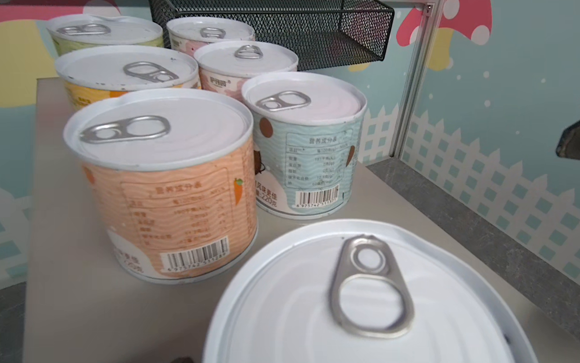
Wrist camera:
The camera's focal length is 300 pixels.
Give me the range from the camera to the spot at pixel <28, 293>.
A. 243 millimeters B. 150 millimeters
B
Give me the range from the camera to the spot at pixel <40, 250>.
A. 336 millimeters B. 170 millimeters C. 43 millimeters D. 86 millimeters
B
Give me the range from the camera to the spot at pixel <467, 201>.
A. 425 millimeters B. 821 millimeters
B
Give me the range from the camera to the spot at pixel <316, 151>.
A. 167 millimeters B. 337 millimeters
A
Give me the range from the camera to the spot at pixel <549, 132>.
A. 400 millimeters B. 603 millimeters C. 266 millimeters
B
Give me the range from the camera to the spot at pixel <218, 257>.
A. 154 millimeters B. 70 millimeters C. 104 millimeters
A
